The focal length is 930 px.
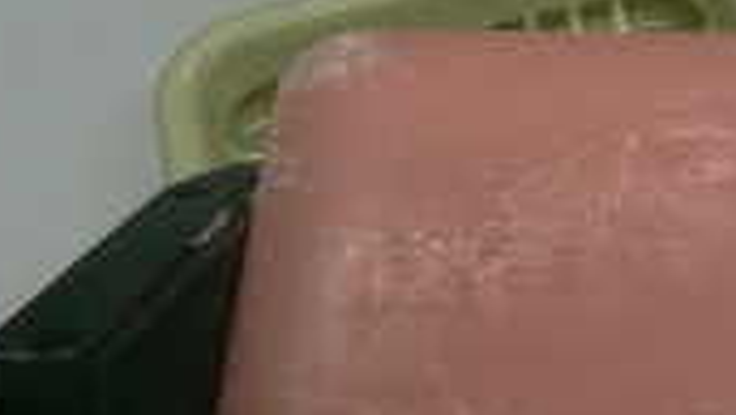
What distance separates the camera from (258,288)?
0.263 ft

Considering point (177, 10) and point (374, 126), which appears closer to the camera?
point (374, 126)

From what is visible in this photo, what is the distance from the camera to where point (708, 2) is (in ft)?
0.61

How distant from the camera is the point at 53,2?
0.24m

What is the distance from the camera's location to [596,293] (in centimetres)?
7.2

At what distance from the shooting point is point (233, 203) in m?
0.09

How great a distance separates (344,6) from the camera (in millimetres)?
188

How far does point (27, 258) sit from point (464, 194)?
15.0 cm

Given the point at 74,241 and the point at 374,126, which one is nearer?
the point at 374,126

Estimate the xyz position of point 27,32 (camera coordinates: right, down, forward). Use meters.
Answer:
(-0.077, -0.041, 0.236)

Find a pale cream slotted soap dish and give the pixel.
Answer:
[477, 14]

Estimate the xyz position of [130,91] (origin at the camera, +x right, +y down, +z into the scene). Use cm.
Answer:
(-5.2, -2.6, 22.4)

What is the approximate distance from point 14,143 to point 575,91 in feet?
0.56

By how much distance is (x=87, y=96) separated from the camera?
0.23 metres

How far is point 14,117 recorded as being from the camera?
224 millimetres

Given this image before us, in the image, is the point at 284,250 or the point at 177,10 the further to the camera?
the point at 177,10

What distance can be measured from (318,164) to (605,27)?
0.437 ft

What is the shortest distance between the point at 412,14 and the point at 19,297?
0.10 m
